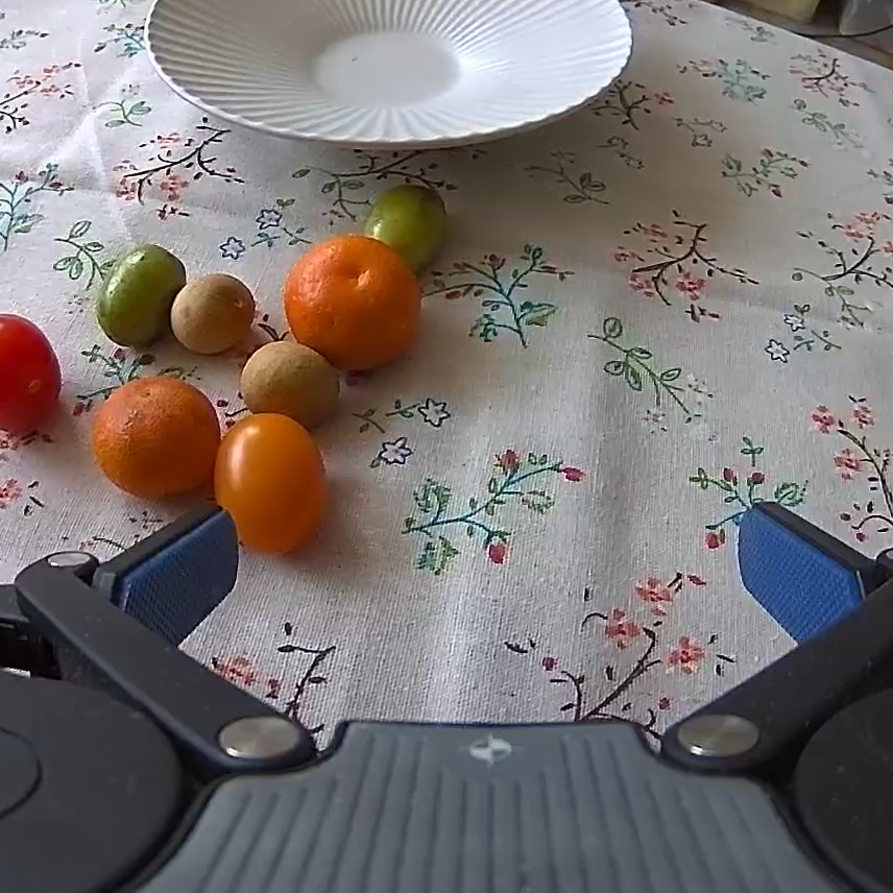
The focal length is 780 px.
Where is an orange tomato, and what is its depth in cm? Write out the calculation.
Location: (270, 469)
Edges: (270, 413), (270, 552)
Size in the image = 552 - 413 = 139 px
Real size: about 3.6 cm
Distance from the camera = focal length * real size / size in the image = 780 * 3.6 / 139 = 20.2 cm
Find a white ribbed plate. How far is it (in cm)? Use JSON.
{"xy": [363, 31], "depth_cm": 35.3}
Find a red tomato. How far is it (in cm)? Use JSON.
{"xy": [3, 366], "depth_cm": 19.1}
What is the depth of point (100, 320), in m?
0.225
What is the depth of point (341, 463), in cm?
21.6
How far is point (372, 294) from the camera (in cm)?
22.1
